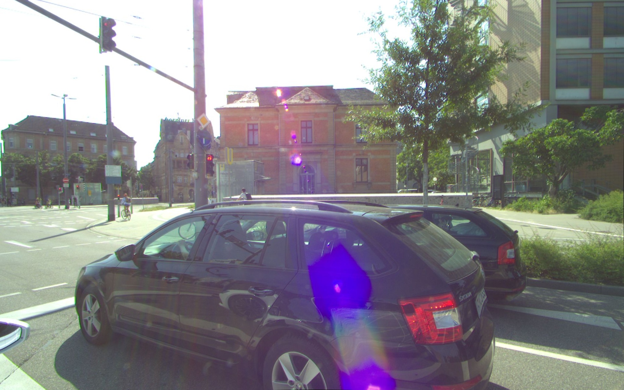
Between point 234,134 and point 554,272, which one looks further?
point 234,134

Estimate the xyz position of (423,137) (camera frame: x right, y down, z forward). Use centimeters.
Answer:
(253, -139, 726)

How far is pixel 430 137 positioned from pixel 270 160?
30180 millimetres

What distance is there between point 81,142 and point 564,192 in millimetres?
92839

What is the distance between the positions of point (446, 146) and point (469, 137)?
1.91 feet

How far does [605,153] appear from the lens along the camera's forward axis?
2259cm

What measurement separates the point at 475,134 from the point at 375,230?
23.9ft

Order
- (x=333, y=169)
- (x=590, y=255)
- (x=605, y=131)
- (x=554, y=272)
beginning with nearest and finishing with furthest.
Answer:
(x=590, y=255), (x=554, y=272), (x=605, y=131), (x=333, y=169)

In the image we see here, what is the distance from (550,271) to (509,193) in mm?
25292

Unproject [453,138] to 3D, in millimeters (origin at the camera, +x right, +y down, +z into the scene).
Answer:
(3162, -1335, 7149)

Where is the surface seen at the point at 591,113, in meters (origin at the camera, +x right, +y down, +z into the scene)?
(17.84, -5.39, 20.43)

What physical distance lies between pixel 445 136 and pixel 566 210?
18270mm

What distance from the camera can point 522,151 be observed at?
2288 cm

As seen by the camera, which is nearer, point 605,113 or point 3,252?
point 3,252

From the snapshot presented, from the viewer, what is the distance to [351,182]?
36017mm

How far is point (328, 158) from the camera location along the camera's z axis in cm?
3531

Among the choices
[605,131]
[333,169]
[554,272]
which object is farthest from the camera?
[333,169]

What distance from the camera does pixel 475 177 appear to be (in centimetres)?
3264

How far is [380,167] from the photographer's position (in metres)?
35.8

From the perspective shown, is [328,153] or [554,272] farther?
[328,153]

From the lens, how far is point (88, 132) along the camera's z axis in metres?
79.0

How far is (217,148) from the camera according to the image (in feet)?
119

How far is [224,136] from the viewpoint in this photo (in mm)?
36507
